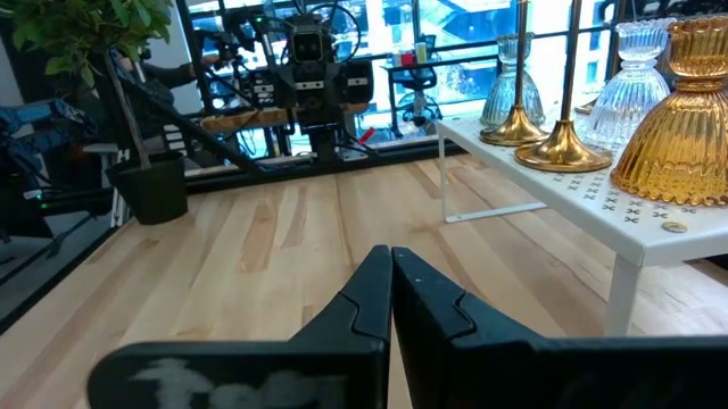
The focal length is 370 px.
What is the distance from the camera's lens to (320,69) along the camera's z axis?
55.9 cm

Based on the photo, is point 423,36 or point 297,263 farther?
point 423,36

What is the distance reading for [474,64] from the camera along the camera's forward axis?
3.352 m

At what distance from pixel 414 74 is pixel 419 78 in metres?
0.058

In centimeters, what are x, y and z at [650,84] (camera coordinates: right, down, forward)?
(23.6, -9.8, 30.1)

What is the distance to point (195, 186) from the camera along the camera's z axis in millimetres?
734

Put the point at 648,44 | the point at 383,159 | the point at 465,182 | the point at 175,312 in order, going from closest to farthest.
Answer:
the point at 648,44, the point at 175,312, the point at 465,182, the point at 383,159

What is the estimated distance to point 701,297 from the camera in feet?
1.043

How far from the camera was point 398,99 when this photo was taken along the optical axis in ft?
11.003

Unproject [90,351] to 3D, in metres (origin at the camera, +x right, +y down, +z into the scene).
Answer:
(-0.255, 0.138, 0.342)

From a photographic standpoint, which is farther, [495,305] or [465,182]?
[465,182]

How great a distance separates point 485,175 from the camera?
650mm

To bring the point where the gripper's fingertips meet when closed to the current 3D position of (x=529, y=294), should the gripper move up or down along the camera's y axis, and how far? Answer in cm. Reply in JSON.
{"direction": "down", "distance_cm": 6.8}

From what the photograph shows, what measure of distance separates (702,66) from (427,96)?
10.841 feet

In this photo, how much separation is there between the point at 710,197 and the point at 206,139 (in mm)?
713

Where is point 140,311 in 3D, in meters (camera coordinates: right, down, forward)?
(-0.236, 0.115, 0.389)

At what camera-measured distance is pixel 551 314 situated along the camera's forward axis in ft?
1.051

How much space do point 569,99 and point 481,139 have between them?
0.098 metres

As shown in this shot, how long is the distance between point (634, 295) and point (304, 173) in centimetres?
63.1

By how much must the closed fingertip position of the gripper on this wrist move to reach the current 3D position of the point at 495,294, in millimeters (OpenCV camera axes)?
(116, 69, 243)

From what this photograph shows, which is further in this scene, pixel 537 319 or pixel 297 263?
pixel 297 263

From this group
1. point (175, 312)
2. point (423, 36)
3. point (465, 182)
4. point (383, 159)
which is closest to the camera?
point (175, 312)

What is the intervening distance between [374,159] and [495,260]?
0.415 metres

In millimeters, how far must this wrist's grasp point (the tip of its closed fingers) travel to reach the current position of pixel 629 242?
134

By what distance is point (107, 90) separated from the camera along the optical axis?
0.574m

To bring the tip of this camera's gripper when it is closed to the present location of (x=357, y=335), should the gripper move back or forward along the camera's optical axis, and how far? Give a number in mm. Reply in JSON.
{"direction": "back", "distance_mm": 50}

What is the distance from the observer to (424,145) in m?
0.810
